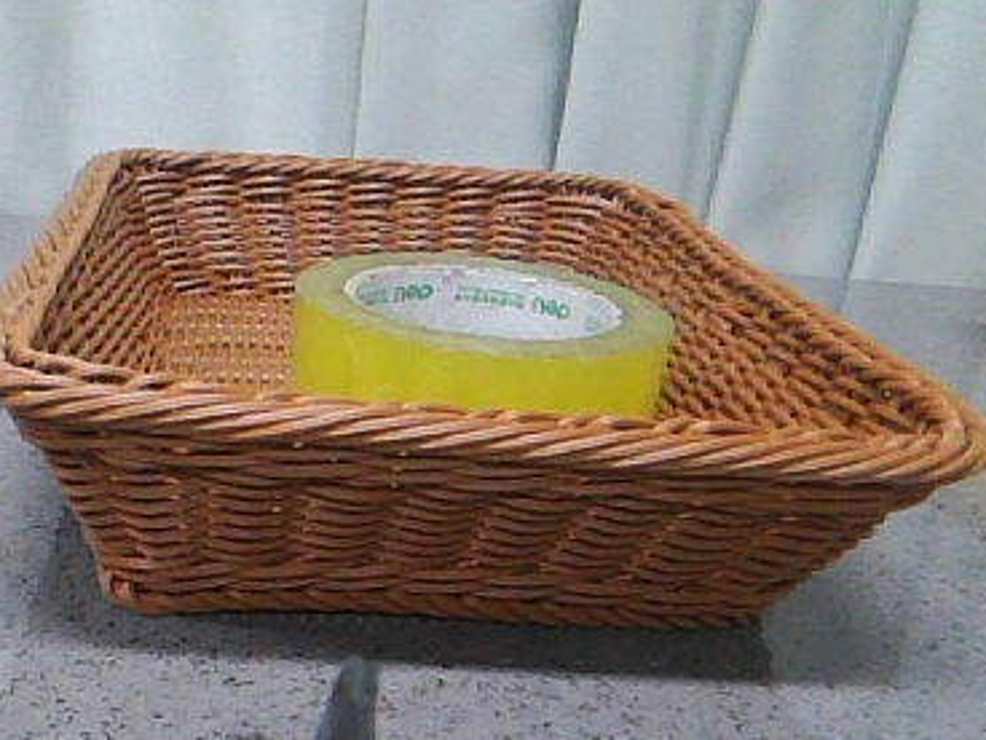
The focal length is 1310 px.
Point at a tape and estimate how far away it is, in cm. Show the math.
Position in the image: (392, 328)
Endpoints: (296, 317), (670, 345)
Size in pixels = √((670 - 296)² + (345 - 317)²) = 375 px
Real size ≈ 10.3 cm
Distance from the camera = focal length × real size / size in pixels = 1310 × 10.3 / 375 = 36.0 cm
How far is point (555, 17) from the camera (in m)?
0.719
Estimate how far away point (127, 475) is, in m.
0.293
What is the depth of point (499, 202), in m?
0.584
